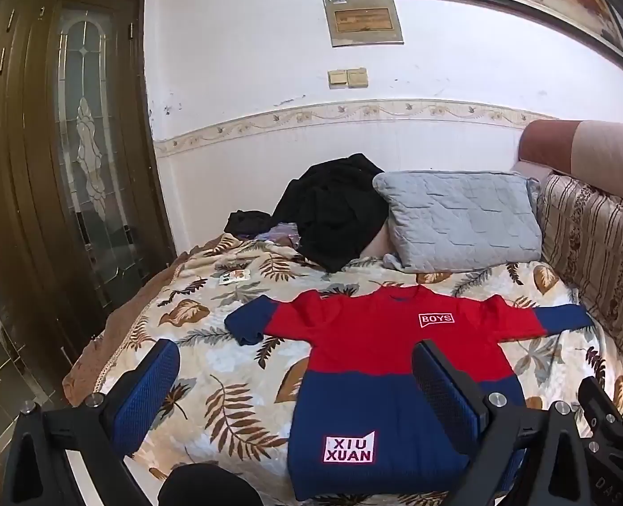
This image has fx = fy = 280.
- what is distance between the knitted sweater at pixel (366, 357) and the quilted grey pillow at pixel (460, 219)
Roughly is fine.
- around 0.56 m
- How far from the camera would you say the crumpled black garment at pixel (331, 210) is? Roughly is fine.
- around 0.97 m
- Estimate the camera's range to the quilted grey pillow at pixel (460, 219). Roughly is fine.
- around 0.78 m
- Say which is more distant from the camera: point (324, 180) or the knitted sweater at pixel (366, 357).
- point (324, 180)
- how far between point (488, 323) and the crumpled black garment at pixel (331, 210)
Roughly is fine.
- around 0.64 m
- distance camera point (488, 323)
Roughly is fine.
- around 0.53 m
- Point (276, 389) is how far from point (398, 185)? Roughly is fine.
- around 0.72 m
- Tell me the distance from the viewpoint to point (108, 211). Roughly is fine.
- around 0.99 m
